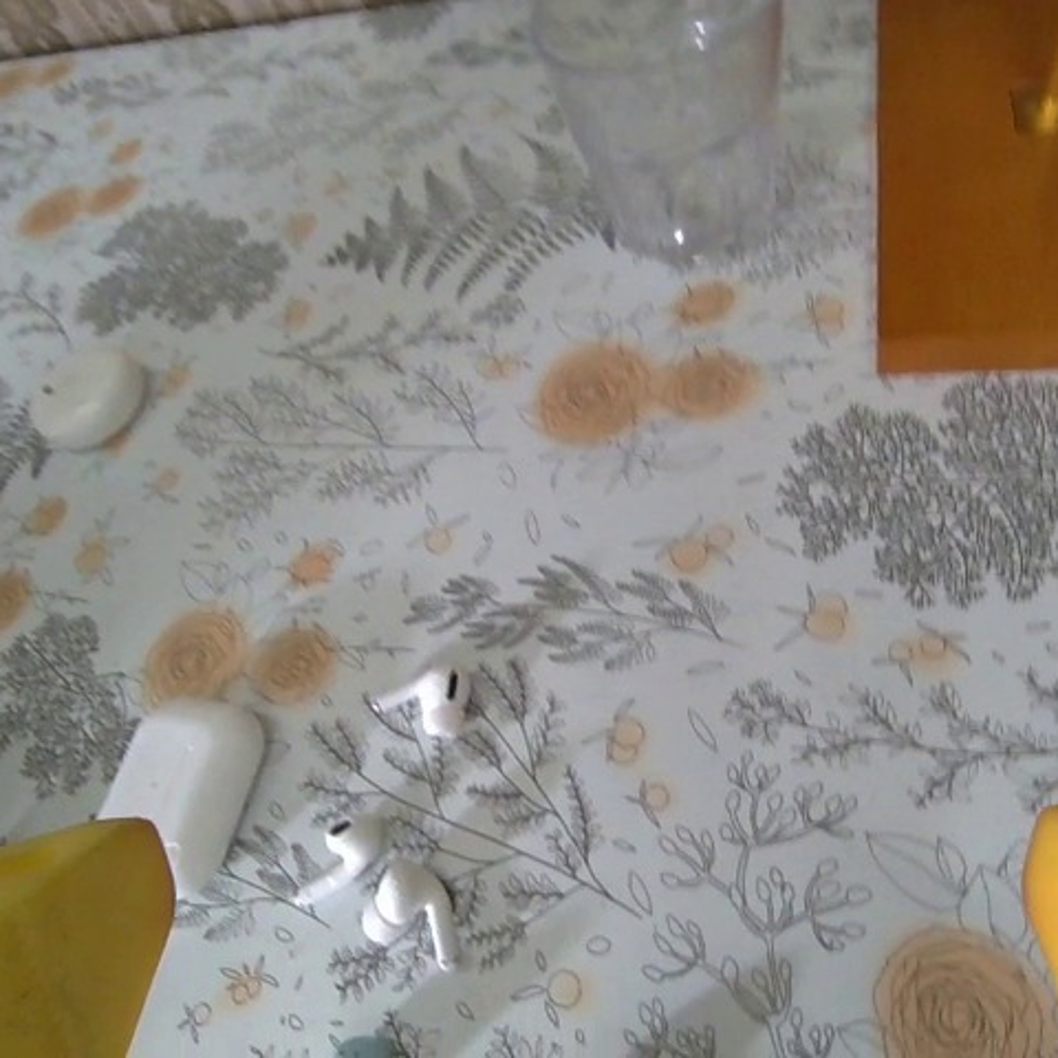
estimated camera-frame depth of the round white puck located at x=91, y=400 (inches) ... 14.2
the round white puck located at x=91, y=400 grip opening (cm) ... 5.1
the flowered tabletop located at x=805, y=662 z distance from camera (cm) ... 25.1
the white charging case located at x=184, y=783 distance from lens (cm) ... 25.8
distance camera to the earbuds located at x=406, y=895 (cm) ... 23.5
